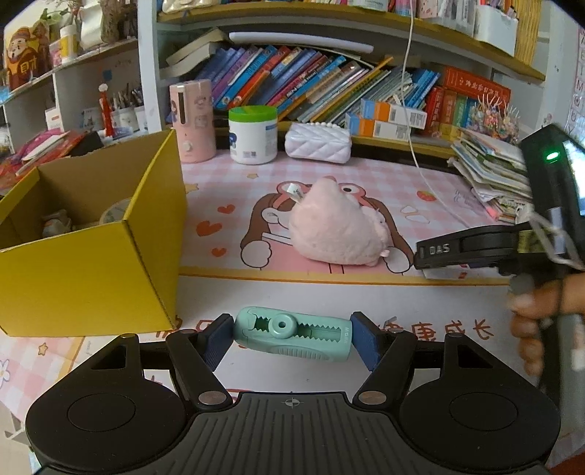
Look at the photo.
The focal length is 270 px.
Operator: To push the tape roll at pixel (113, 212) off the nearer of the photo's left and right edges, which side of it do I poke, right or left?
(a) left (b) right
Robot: b
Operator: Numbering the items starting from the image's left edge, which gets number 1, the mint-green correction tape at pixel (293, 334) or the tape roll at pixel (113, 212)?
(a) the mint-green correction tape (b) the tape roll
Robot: b
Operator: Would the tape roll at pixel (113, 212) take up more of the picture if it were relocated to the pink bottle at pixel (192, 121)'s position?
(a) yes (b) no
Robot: b
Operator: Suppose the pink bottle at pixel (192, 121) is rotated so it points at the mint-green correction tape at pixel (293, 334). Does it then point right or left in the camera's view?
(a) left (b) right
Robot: b
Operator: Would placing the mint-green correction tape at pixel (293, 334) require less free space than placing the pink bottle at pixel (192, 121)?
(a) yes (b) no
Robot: a
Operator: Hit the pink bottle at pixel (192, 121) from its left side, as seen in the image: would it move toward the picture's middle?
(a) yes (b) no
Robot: a
